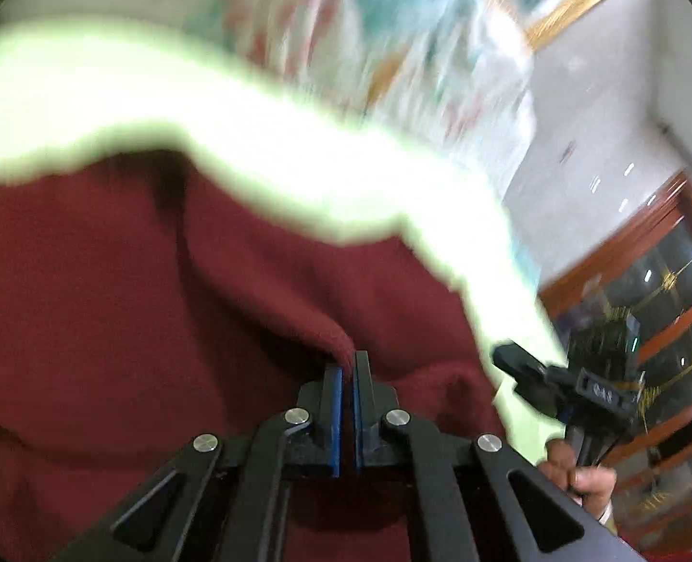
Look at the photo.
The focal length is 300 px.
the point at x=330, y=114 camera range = 0.43 meters
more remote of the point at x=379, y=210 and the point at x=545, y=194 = the point at x=545, y=194
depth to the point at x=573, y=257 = 1.50 meters
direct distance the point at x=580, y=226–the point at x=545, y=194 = 0.35 meters
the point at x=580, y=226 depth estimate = 1.37 meters
